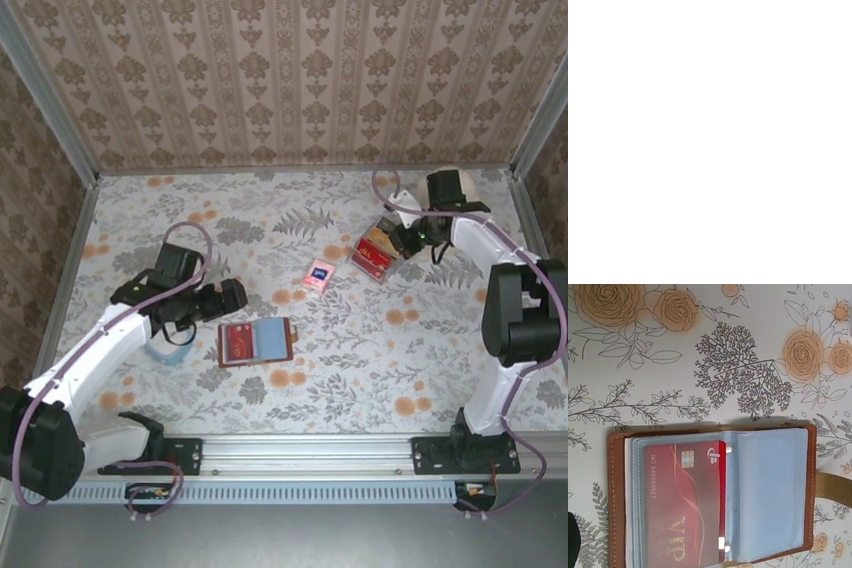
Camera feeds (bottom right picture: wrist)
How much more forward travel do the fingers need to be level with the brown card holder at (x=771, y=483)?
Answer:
106 millimetres
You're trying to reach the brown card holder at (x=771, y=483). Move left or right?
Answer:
right
